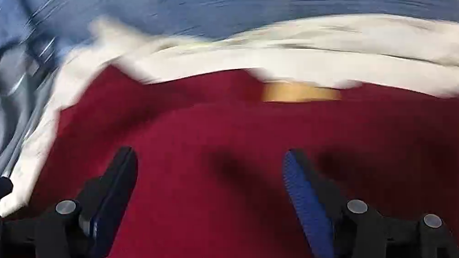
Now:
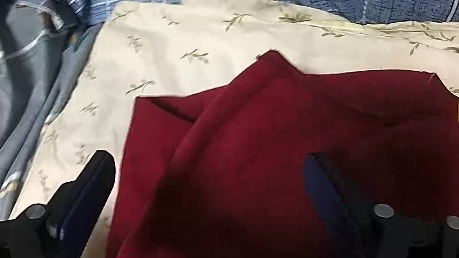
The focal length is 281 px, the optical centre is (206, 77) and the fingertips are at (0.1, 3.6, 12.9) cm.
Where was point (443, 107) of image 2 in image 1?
[248, 92]
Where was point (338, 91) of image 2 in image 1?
[169, 92]
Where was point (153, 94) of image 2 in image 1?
[65, 107]
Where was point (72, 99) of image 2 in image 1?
[41, 120]
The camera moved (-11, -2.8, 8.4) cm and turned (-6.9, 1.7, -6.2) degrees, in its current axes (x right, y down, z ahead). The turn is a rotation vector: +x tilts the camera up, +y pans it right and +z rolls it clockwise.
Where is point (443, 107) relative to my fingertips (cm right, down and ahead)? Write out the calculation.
In image 1: (248, 92)
Lens distortion: too large to triangulate
Depth ≈ 12.5 cm
Right of the camera ≈ 14.4 cm
Down from the camera ≈ 1.9 cm
From the fingertips = (right, down, depth) − fingertips = (14.4, 1.9, 12.5) − (0.1, 3.6, 12.9) = (14.3, -1.7, -0.4) cm
Would closing now pinch that exact spot? no
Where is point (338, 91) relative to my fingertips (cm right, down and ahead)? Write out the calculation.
In image 1: (169, 92)
Lens distortion: significant, but it mostly cancels in the depth
Corrected for the turn = (169, 92) rotated by (6.9, -1.7, 6.2) degrees = (161, 54)
Shift in x = 161 − 338 = -177 px
Pixels from centre = 161 − 206 = -45 px
Depth = (focal length × move right − pixels from centre × move ahead) / shift = (281 × (-11) − (-45) × 8.4) / (-177) = (-3091 − (-378)) / (-177) = -2713 / (-177) = 15.3 cm
Right of the camera ≈ 7.8 cm
Down from the camera ≈ 0.8 cm
From the fingertips = (right, down, depth) − fingertips = (7.8, 0.8, 15.3) − (0.1, 3.6, 12.9) = (7.7, -2.8, 2.4) cm
Would closing now pinch that exact spot? no
